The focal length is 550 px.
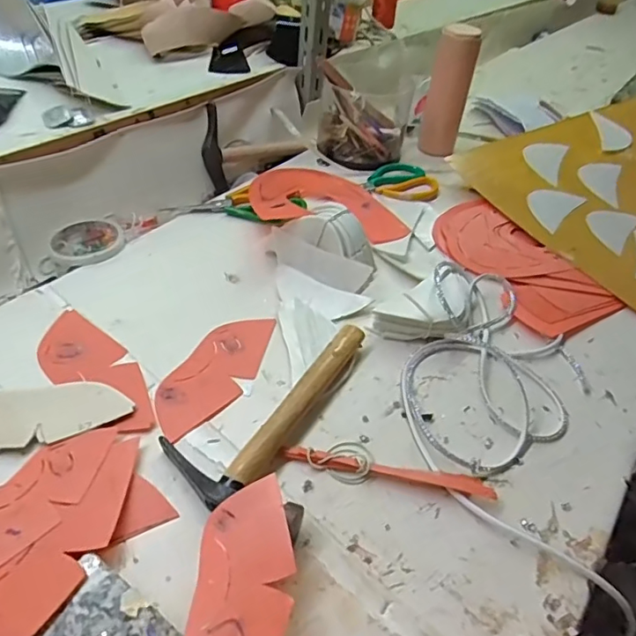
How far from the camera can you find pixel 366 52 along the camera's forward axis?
40.97 inches

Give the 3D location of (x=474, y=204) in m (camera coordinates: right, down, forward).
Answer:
(0.228, -0.165, 0.794)

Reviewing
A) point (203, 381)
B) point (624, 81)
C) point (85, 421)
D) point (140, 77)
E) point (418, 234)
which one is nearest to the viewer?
point (85, 421)

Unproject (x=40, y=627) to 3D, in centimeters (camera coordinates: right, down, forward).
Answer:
(-17.4, 19.5, 34.3)

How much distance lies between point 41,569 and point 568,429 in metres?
0.465

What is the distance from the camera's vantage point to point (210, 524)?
1.309ft

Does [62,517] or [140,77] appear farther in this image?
[140,77]

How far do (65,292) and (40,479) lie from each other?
0.241 m

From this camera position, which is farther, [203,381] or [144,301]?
[144,301]

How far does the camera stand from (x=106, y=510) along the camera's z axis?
0.413 meters

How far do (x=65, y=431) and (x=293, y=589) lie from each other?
235 millimetres

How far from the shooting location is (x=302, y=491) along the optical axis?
0.458 meters

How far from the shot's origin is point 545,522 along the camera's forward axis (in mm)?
453

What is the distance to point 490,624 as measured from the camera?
0.391 m

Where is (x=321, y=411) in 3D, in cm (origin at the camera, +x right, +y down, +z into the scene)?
(0.3, 8.9, 51.9)

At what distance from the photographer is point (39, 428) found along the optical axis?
1.542ft

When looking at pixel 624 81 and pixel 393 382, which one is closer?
pixel 393 382

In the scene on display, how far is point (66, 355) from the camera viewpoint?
1.768ft

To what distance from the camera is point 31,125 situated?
0.684m

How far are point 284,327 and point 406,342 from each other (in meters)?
0.136

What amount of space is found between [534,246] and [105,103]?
604 mm

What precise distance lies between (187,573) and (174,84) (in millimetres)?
707

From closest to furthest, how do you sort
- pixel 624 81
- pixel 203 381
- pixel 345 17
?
pixel 203 381 < pixel 345 17 < pixel 624 81
